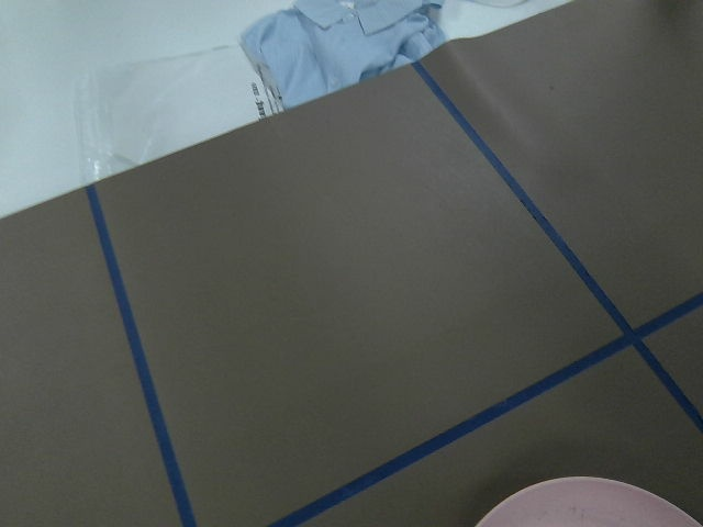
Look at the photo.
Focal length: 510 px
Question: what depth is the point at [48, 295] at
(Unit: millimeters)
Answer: 485 millimeters

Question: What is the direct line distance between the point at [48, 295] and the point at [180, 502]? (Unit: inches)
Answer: 9.3 inches

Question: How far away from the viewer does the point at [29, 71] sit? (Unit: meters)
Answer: 0.627 meters

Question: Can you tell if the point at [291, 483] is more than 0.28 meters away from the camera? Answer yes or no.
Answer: yes

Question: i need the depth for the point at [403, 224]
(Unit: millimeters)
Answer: 513 millimeters

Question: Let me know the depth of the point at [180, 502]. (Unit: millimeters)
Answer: 400 millimeters

